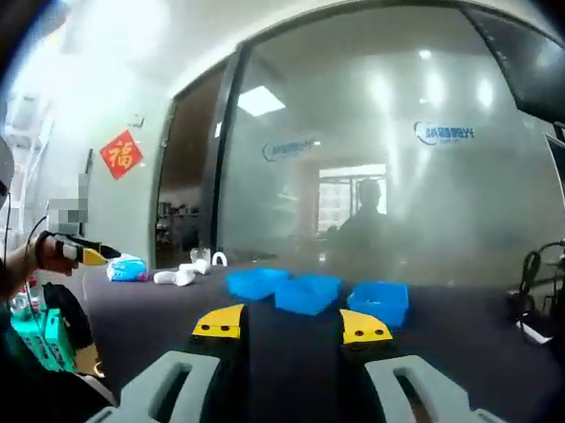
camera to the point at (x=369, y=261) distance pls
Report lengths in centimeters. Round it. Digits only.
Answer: 63
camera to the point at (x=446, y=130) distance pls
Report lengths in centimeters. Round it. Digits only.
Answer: 49
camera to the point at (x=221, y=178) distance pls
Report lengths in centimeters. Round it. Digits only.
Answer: 106
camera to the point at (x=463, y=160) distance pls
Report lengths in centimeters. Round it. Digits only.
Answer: 46
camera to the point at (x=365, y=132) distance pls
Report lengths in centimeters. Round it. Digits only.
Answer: 67
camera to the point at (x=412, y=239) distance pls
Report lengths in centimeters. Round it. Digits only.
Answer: 56
